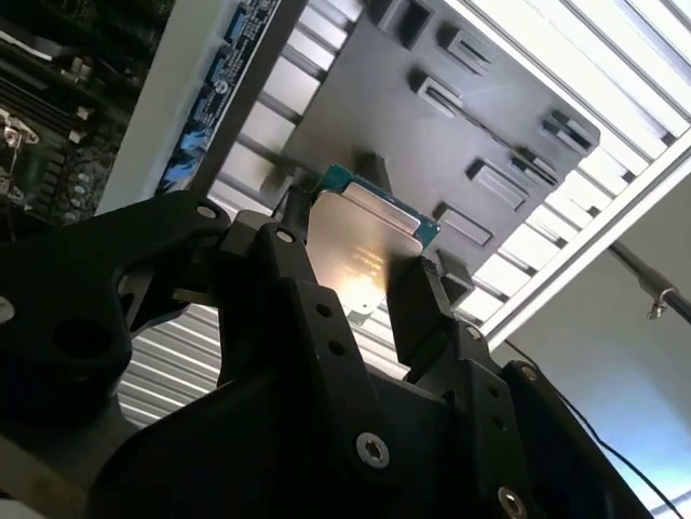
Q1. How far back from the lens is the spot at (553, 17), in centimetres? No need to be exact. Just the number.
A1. 32

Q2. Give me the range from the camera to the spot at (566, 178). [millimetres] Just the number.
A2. 379

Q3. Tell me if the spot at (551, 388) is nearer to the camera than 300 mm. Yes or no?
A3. yes

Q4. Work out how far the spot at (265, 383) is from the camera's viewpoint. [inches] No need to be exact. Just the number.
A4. 3

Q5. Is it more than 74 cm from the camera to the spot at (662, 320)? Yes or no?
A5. yes

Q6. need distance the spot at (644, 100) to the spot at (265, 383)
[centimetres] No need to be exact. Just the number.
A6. 40

